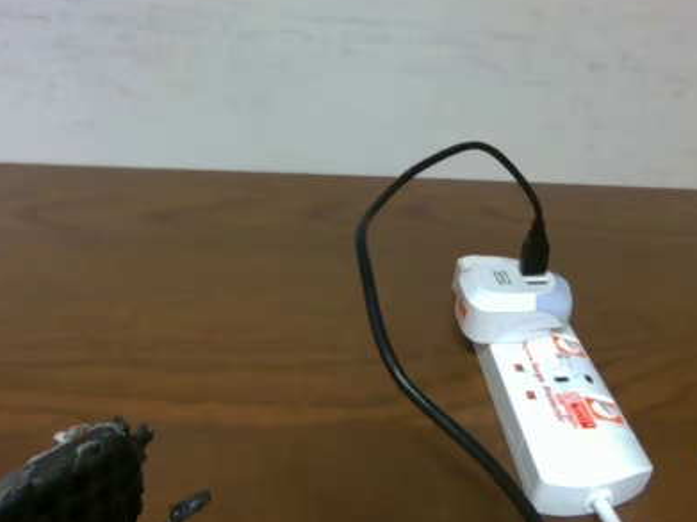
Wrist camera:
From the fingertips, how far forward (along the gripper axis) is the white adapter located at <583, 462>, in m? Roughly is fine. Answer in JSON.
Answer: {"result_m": 0.15}
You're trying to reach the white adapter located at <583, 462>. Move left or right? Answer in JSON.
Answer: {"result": "right"}
